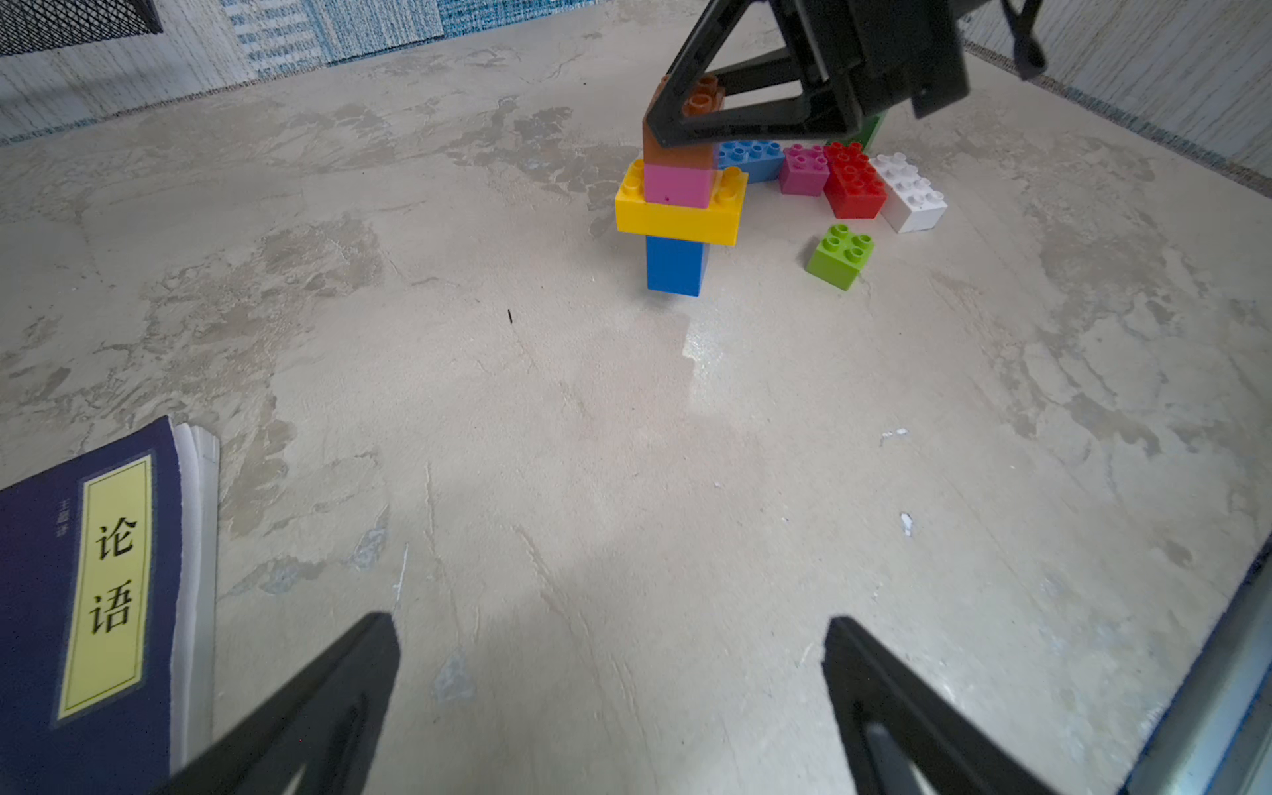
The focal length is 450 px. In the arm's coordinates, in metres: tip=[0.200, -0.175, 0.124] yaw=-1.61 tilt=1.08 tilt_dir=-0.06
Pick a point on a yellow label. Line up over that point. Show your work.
Yellow label: at (112, 586)
Going straight down, the gripper lands at: (606, 676)
Error right in the picture ≈ -0.200 m
Error up in the picture ≈ 0.027 m
Picture right, in the arm's axes = (cos(yaw), sin(yaw)) = (cos(-1.61), sin(-1.61)) = (-0.039, -0.999)
Picture up, in the arm's axes = (-sin(yaw), cos(yaw)) = (0.999, -0.039)
Move = error right * picture right + error up * picture up = -0.200 * (-0.039, -0.999) + 0.027 * (0.999, -0.039) = (0.035, 0.199) m
Goal = tip + move = (0.200, -0.175) + (0.035, 0.199) = (0.235, 0.024) m
Length of the move = sqrt(0.035^2 + 0.199^2) = 0.202 m
Lined up to begin with (within 0.02 m)? 0.202 >= 0.02, so no
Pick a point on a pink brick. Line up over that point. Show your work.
Pink brick: at (678, 186)
Going straight down, the gripper lands at: (606, 676)
Error right in the picture ≈ 0.031 m
Error up in the picture ≈ 0.186 m
Picture right, in the arm's axes = (cos(yaw), sin(yaw)) = (cos(-1.61), sin(-1.61)) = (-0.039, -0.999)
Picture up, in the arm's axes = (-sin(yaw), cos(yaw)) = (0.999, -0.039)
Move = error right * picture right + error up * picture up = 0.031 * (-0.039, -0.999) + 0.186 * (0.999, -0.039) = (0.185, -0.038) m
Goal = tip + move = (0.200, -0.175) + (0.185, -0.038) = (0.385, -0.213) m
Length of the move = sqrt(0.185^2 + (-0.038)^2) = 0.189 m
Lined up to begin with (within 0.02 m)? 0.189 >= 0.02, so no
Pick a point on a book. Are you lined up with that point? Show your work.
Book: at (108, 525)
Going straight down, the gripper lands at: (606, 676)
Error right in the picture ≈ -0.216 m
Error up in the picture ≈ 0.050 m
Picture right, in the arm's axes = (cos(yaw), sin(yaw)) = (cos(-1.61), sin(-1.61)) = (-0.039, -0.999)
Picture up, in the arm's axes = (-sin(yaw), cos(yaw)) = (0.999, -0.039)
Move = error right * picture right + error up * picture up = -0.216 * (-0.039, -0.999) + 0.050 * (0.999, -0.039) = (0.058, 0.214) m
Goal = tip + move = (0.200, -0.175) + (0.058, 0.214) = (0.258, 0.039) m
Length of the move = sqrt(0.058^2 + 0.214^2) = 0.222 m
Lined up (within 0.02 m)? 0.222 >= 0.02, so no
